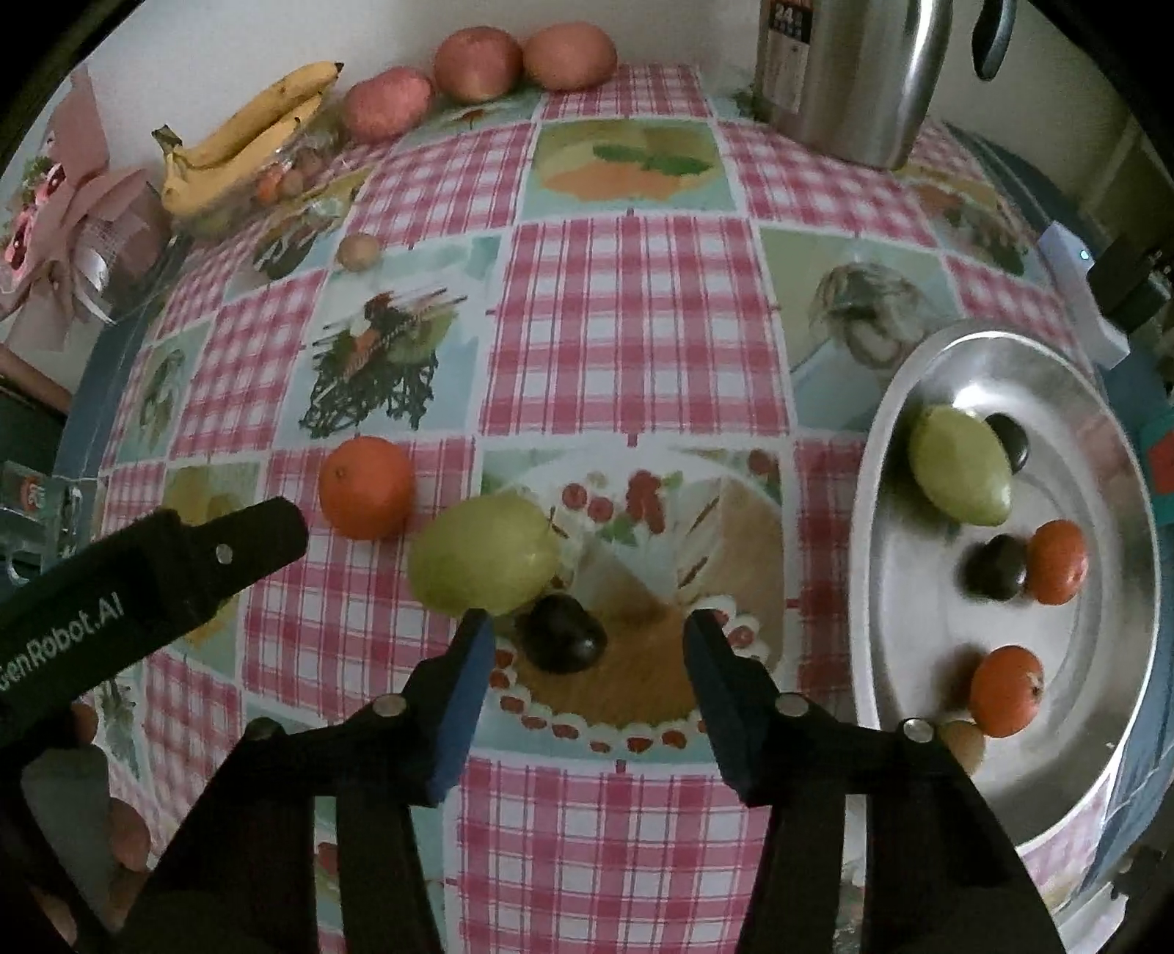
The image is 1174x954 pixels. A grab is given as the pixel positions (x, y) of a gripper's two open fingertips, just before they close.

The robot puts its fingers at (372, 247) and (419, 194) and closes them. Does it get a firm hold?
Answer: No

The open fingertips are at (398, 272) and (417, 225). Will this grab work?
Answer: No

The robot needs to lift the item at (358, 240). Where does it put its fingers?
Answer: [[326, 297], [398, 222]]

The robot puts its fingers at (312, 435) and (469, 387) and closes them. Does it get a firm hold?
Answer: No

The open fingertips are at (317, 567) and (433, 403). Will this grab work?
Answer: Yes

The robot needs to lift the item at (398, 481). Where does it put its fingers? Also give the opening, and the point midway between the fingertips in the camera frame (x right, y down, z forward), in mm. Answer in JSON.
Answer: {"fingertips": [[351, 566], [412, 428]], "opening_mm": 62, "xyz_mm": [-83, -3, 169]}

